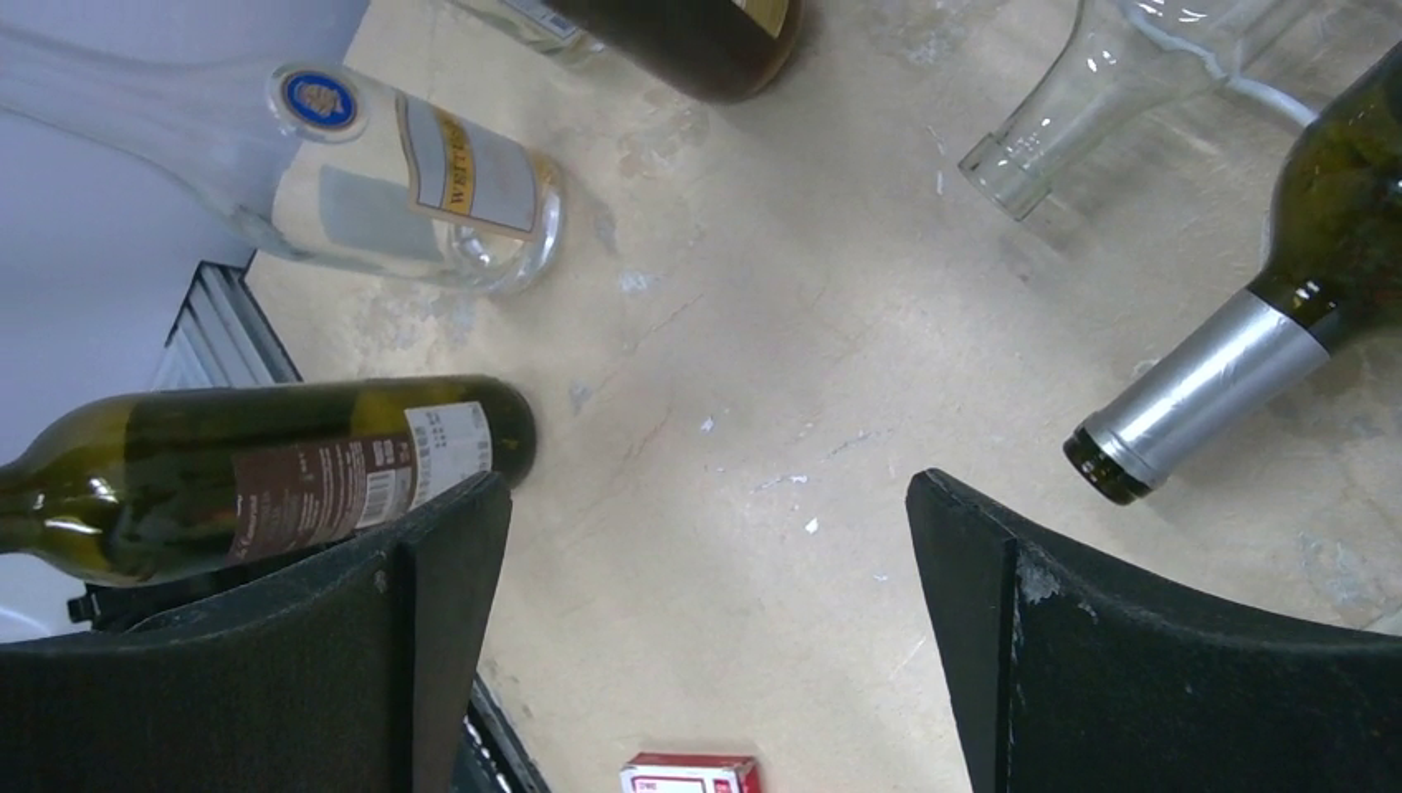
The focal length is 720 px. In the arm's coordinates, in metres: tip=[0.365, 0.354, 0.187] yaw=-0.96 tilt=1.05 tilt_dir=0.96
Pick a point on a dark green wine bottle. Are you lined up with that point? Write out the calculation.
Dark green wine bottle: pixel (1321, 298)
Going straight down, the gripper lands at: (928, 465)
Gap right in the image ≈ 0.121 m
Gap up in the image ≈ 0.046 m
Image right, in the arm's axes = (cos(yaw), sin(yaw)) = (cos(-0.96), sin(-0.96)) = (0.574, -0.819)
Image up, in the arm's axes = (-sin(yaw), cos(yaw)) = (0.819, 0.574)
Move = gap right * image right + gap up * image up = 0.121 * (0.574, -0.819) + 0.046 * (0.819, 0.574) = (0.107, -0.073) m
Target = tip + move = (0.365, 0.354) + (0.107, -0.073) = (0.472, 0.281) m
Distance to move = sqrt(0.107^2 + (-0.073)^2) = 0.130 m
Lined up (within 0.02 m)? 0.130 >= 0.02, so no
